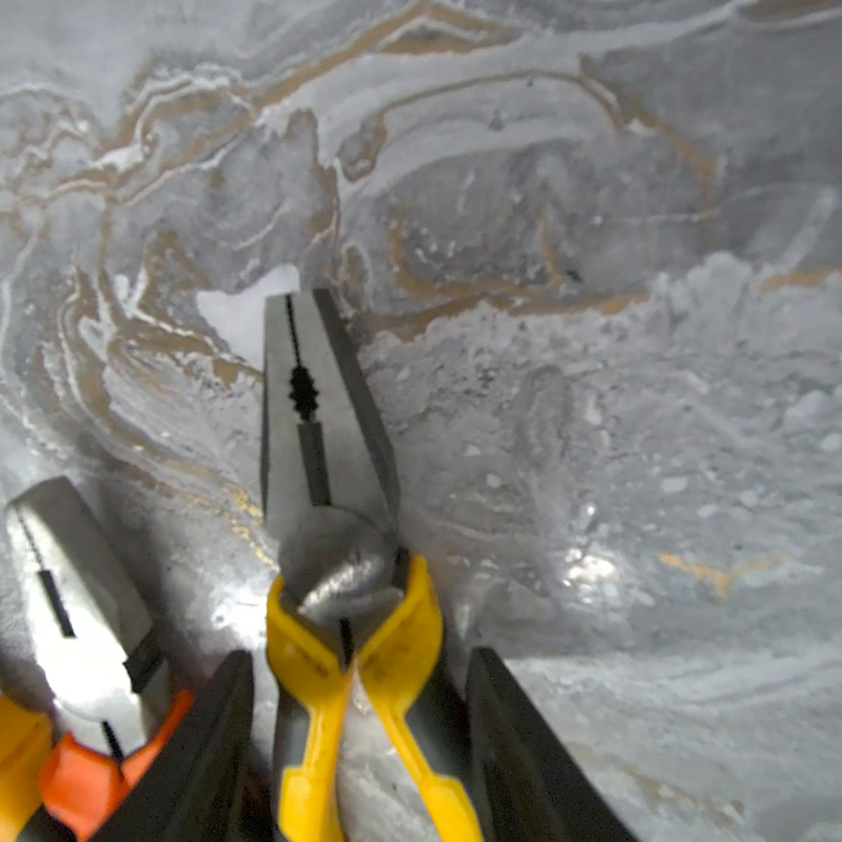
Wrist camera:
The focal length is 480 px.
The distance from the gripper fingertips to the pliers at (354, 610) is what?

21 millimetres in a straight line.

